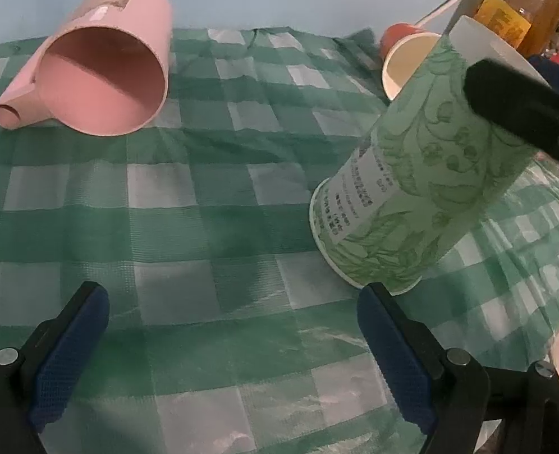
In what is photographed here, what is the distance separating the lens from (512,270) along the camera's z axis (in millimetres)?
243

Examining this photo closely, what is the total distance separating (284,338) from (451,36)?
14.8 centimetres

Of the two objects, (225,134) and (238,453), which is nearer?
(238,453)

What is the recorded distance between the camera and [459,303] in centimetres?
20.5

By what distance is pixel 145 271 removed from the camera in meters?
0.148

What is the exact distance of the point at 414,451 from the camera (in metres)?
0.143

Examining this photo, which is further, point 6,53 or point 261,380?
point 6,53

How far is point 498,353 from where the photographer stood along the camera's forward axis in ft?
0.636

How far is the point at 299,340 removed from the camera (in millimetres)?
157

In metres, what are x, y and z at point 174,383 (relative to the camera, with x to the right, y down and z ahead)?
(-0.041, 0.066, 0.128)

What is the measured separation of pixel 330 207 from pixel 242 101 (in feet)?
0.364

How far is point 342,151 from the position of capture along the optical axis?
24.3 centimetres

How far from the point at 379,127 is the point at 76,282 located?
15.4cm

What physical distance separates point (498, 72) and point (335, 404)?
148 mm

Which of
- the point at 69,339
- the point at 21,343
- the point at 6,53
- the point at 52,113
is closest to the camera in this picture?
the point at 69,339

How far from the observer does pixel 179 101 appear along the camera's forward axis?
0.707 feet

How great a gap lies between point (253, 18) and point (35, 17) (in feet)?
0.694

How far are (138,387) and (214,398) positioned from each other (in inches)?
1.24

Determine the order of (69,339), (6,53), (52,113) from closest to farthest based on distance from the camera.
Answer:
1. (69,339)
2. (52,113)
3. (6,53)

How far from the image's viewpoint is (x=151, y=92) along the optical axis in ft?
0.593

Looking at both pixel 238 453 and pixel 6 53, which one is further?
pixel 6 53

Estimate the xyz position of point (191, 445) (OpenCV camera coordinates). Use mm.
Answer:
(-31, 90, 116)

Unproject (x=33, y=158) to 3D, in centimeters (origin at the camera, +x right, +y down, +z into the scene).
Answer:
(-13.5, -3.5, 15.3)
